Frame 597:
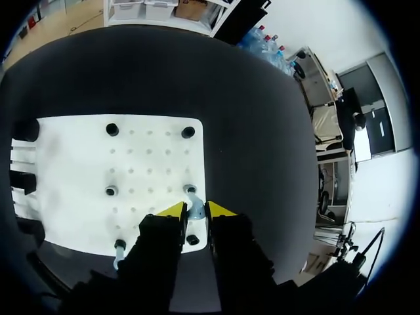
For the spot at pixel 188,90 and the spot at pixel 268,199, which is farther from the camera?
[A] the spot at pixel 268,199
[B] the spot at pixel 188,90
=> A
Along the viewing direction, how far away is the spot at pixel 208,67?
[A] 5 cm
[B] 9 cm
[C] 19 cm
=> C
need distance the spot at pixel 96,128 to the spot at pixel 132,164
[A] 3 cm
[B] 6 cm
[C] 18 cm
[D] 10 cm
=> B
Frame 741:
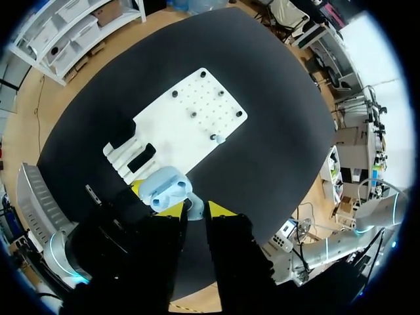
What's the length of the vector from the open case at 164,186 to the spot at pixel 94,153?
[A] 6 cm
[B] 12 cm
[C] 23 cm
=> C
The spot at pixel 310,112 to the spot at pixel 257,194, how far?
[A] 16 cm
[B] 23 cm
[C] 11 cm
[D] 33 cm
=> D
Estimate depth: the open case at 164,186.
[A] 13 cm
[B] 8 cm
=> A
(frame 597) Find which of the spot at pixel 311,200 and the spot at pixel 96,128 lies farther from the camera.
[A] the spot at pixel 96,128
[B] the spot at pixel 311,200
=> B
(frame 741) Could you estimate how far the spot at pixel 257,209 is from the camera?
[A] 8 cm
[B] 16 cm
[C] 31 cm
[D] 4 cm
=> C
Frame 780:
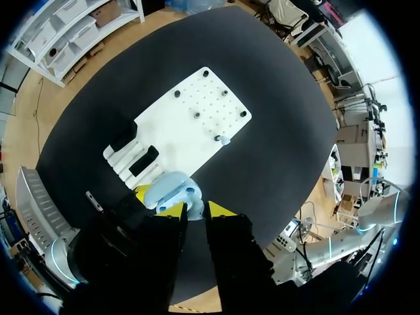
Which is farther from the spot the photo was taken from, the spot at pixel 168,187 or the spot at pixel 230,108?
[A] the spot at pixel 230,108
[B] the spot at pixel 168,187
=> A
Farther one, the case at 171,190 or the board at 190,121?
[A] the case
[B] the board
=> B
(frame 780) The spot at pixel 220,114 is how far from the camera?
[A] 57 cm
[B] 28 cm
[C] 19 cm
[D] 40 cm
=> B
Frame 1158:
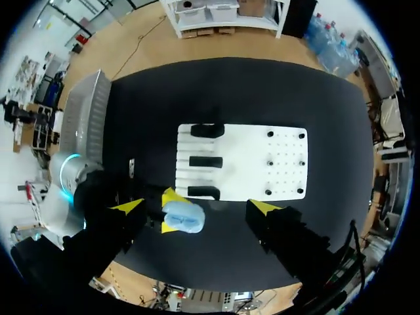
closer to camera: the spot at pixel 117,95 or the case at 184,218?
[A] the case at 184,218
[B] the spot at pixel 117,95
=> A
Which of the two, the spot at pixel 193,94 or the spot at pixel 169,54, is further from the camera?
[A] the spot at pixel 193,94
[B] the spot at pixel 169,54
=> B
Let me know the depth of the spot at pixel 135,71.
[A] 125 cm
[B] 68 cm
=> A
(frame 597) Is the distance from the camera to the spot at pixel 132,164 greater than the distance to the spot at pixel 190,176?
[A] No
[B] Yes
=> A
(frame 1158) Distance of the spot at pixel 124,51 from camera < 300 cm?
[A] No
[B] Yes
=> B
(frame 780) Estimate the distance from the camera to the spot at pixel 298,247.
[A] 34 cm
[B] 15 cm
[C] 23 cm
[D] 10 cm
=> A
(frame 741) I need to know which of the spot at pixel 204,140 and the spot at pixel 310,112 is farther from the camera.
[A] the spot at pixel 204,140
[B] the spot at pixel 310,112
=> B
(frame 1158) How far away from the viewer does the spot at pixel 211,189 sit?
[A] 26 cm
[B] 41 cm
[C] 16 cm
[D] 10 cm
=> A
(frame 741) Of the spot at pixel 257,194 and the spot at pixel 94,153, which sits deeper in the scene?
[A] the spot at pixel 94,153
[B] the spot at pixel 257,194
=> B
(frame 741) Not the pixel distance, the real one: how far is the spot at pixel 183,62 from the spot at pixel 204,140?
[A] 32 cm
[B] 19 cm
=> B
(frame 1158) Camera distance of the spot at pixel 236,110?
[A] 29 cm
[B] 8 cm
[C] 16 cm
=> A
